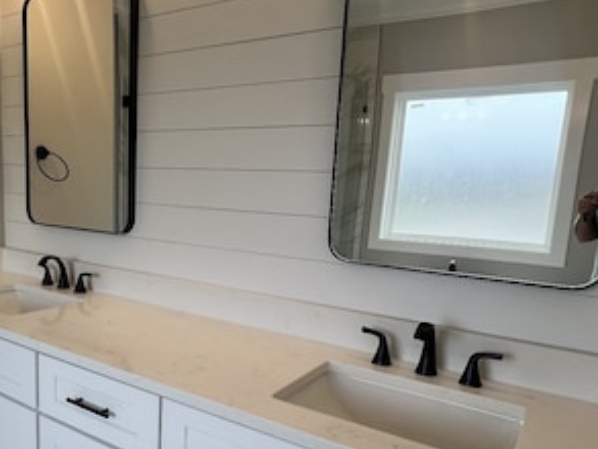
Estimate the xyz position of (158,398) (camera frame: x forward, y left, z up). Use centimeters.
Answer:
(119, 33, -41)

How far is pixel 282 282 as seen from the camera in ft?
5.40

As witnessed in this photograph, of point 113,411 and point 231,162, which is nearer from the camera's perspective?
point 113,411

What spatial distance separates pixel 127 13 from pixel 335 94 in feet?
2.75

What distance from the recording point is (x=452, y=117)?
55.9 inches

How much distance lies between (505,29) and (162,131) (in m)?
1.04

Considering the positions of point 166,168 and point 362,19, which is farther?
point 166,168

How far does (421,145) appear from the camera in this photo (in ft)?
4.78

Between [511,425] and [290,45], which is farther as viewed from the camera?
[290,45]

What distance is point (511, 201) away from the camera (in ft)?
4.50

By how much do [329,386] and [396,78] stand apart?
0.80 metres

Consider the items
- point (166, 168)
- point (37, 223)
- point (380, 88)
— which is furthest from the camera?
point (37, 223)

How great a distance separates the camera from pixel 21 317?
161cm

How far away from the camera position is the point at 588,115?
130cm

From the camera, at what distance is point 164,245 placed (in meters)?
1.86

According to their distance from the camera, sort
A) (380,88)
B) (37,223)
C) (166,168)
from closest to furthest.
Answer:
(380,88), (166,168), (37,223)

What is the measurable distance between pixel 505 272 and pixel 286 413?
63 cm

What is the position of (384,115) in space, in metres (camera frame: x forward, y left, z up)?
(1.49, -0.20, 0.27)

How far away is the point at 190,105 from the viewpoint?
178cm

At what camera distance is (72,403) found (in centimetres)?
133

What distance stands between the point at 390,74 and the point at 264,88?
1.24 ft

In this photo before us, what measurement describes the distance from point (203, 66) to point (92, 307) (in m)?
0.90

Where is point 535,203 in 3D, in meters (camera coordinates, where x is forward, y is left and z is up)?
(1.34, -0.50, 0.04)
